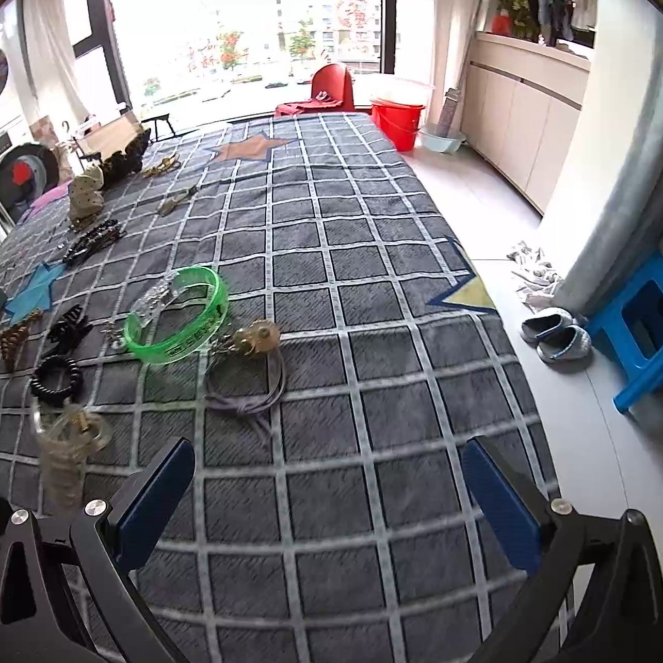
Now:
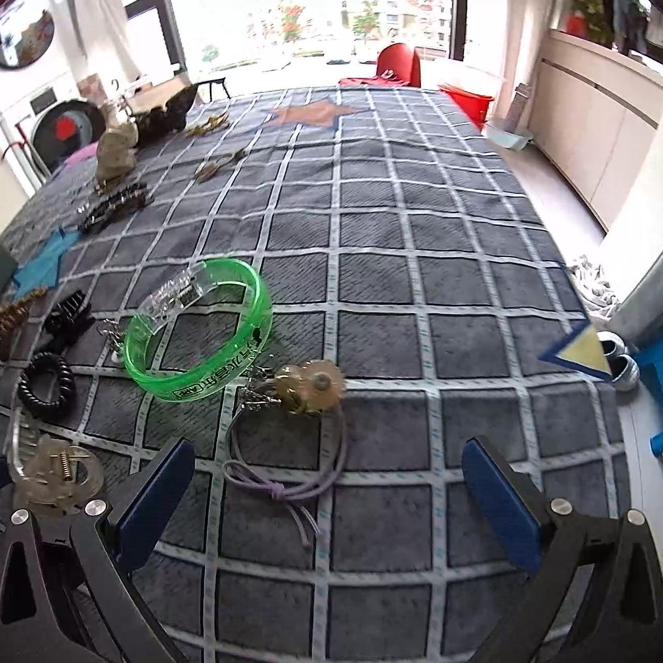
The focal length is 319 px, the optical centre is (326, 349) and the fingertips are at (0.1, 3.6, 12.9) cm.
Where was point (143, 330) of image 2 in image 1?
[136, 323]
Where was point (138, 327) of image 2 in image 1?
[133, 319]
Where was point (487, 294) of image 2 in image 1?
[384, 267]
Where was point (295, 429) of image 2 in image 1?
[250, 369]
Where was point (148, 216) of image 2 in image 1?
[124, 246]
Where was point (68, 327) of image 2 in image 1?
[71, 333]
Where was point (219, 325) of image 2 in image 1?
[191, 314]
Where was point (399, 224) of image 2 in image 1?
[316, 229]
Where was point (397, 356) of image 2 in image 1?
[316, 315]
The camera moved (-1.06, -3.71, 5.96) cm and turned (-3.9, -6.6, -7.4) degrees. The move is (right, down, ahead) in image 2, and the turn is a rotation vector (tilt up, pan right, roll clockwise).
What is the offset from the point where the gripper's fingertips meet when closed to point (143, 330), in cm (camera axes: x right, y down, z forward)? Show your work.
Match in image 1: (136, 323)
Lens distortion: too large to triangulate
Estimated depth ≈ 14.4 cm
Right of the camera ≈ -9.4 cm
Down from the camera ≈ -1.0 cm
From the fingertips = (right, down, depth) − fingertips = (-9.4, -1.0, 14.4) − (0.1, 3.6, 12.9) = (-9.5, -4.6, 1.5) cm
Between the fingers? no
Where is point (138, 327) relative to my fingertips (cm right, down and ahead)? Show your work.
Match in image 1: (133, 319)
Lens distortion: too large to triangulate
Estimated depth ≈ 14.1 cm
Right of the camera ≈ -9.6 cm
Down from the camera ≈ -1.1 cm
From the fingertips = (right, down, depth) − fingertips = (-9.6, -1.1, 14.1) − (0.1, 3.6, 12.9) = (-9.7, -4.7, 1.2) cm
Between the fingers? no
